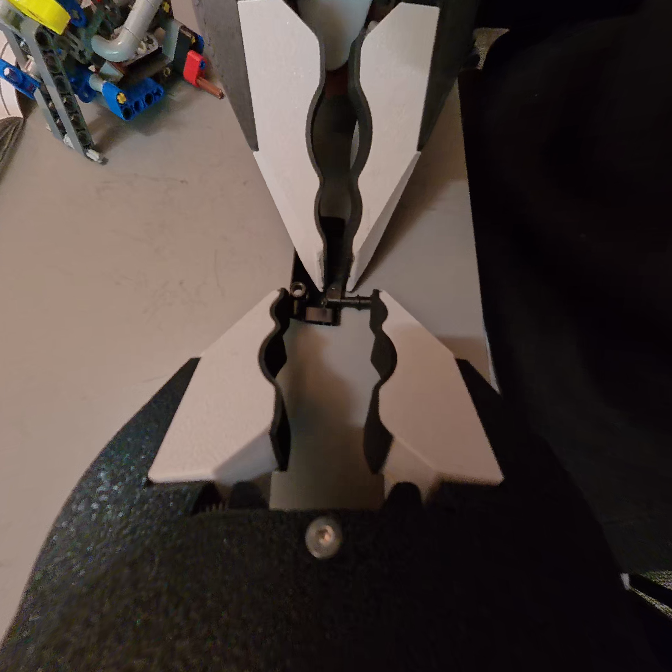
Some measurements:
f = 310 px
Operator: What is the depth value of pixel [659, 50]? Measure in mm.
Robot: 122
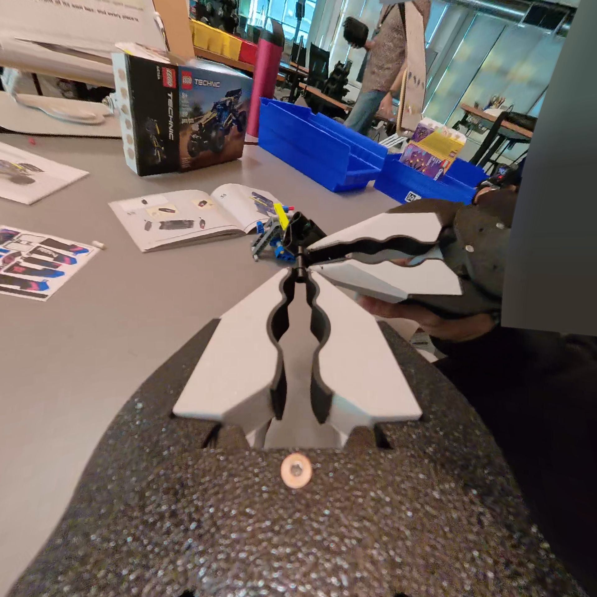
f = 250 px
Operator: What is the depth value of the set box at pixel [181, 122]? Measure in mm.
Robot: 376
